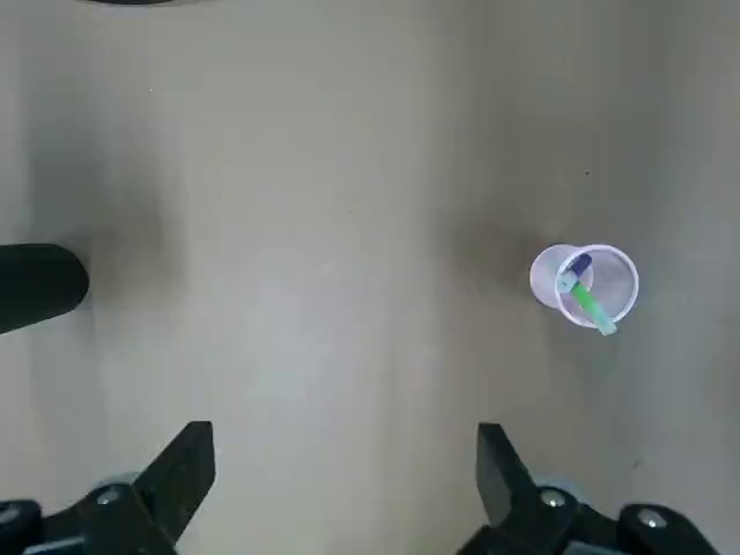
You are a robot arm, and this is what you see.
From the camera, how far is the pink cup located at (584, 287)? 0.500 m.
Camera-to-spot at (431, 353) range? 0.594 m.
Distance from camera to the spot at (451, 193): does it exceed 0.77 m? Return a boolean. False
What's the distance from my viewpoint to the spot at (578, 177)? 0.559 m.
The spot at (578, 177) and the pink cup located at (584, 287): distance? 0.151 m.
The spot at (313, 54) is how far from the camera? 0.545 m.
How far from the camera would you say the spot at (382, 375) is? 0.599 m.
